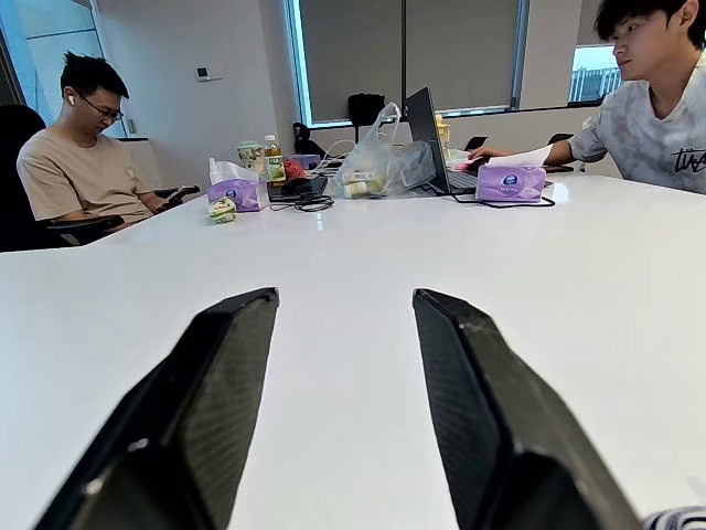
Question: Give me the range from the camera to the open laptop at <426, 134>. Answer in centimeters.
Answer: 86.8 centimeters

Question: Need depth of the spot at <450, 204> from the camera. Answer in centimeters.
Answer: 70.8 centimeters

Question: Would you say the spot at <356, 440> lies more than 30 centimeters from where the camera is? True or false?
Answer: false

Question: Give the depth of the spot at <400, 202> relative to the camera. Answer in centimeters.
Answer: 76.8 centimeters

